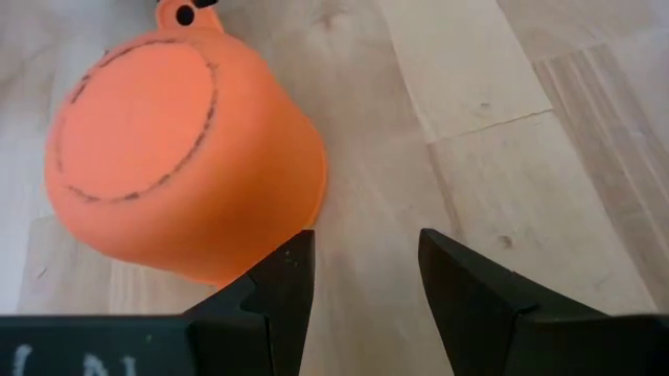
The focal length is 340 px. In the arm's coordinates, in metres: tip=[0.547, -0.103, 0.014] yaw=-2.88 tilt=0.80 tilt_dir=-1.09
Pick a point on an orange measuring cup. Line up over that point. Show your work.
Orange measuring cup: at (184, 168)
Spot straight below the gripper: (372, 257)
Offset right in the image ≈ -0.038 m
Offset up in the image ≈ 0.011 m
Image right, in the arm's axes = (cos(yaw), sin(yaw)) = (cos(-2.88), sin(-2.88)) = (-0.966, -0.259)
Image up, in the arm's axes = (-sin(yaw), cos(yaw)) = (0.259, -0.966)
Move = offset right * image right + offset up * image up = -0.038 * (-0.966, -0.259) + 0.011 * (0.259, -0.966) = (0.040, -0.001) m
Goal = tip + move = (0.547, -0.103) + (0.040, -0.001) = (0.587, -0.104) m
Length of the move = sqrt(0.040^2 + (-0.001)^2) = 0.040 m
Lined up already (within 0.02 m)? 0.040 >= 0.02, so no
